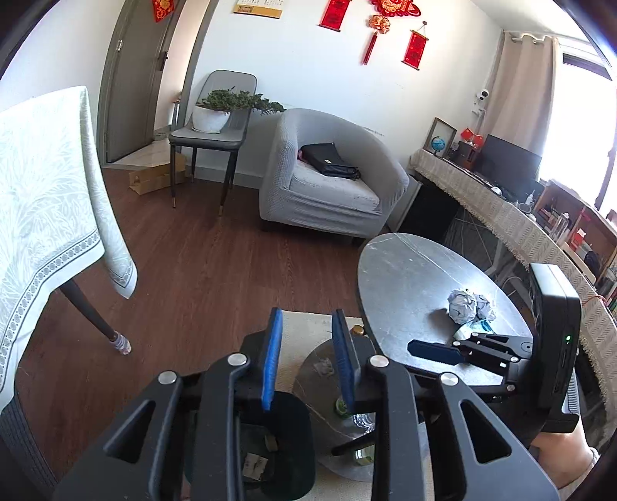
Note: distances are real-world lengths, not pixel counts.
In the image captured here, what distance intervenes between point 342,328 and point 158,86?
284.7 cm

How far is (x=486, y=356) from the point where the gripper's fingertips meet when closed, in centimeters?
16.7

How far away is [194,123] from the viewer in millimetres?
1071

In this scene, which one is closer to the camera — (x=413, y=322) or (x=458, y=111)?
(x=413, y=322)

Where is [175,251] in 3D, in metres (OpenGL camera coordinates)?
(-0.594, 0.020, -0.960)

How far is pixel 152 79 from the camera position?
1.482 m

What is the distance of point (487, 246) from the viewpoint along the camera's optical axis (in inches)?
52.16

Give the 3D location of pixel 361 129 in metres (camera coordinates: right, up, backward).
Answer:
(0.366, 0.828, -1.375)

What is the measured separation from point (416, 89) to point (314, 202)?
1241 mm

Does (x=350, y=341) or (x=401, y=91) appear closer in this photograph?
(x=350, y=341)

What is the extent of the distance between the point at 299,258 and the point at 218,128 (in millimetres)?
864

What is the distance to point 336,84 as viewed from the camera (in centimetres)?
127.1

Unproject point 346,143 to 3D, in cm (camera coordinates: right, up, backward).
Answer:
(25.8, 71.6, -139.0)

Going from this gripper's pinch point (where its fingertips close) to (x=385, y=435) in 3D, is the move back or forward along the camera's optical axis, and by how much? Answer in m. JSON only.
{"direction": "back", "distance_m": 0.081}

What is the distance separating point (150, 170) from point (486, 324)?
6.149 ft

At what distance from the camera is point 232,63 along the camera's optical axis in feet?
3.624

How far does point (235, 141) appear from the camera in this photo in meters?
1.074

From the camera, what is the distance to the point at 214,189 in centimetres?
151.8

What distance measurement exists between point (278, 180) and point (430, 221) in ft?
4.122

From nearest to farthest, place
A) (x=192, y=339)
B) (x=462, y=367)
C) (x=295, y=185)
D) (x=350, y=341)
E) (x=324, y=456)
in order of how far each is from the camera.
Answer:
1. (x=350, y=341)
2. (x=462, y=367)
3. (x=324, y=456)
4. (x=192, y=339)
5. (x=295, y=185)

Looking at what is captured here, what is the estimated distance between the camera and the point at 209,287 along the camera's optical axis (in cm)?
87.4

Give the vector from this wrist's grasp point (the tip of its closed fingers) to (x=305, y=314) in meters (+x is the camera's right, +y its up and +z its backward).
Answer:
(-0.004, -0.198, -0.782)

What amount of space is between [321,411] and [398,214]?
1.556m

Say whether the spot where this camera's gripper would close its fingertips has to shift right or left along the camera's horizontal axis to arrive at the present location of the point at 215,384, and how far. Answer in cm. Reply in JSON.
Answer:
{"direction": "left", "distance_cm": 3.1}

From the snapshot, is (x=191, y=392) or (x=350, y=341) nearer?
(x=191, y=392)

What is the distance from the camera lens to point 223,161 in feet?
5.041

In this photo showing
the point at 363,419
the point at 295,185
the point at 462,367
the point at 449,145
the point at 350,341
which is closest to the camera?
the point at 350,341
